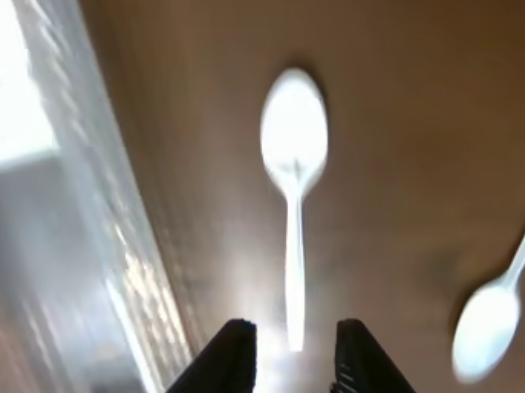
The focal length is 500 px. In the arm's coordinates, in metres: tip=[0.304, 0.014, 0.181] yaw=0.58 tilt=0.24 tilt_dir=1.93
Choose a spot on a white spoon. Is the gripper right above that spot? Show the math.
White spoon: pixel (492, 309)
Where the gripper would land: (276, 169)
Gap right in the image ~ 0.133 m
Gap up in the image ~ -0.087 m
Image right, in the arm's axes = (cos(yaw), sin(yaw)) = (cos(0.58), sin(0.58)) = (0.836, 0.548)
Image up, in the arm's axes = (-sin(yaw), cos(yaw)) = (-0.548, 0.836)
Move = gap right * image right + gap up * image up = 0.133 * (0.836, 0.548) + (-0.087) * (-0.548, 0.836) = (0.159, 0.000) m
New position = tip + move = (0.304, 0.014) + (0.159, 0.000) = (0.463, 0.014) m
Length of the move = sqrt(0.159**2 + 0.000**2) = 0.159 m
Lined up (within 0.02 m)? 0.159 >= 0.02, so no
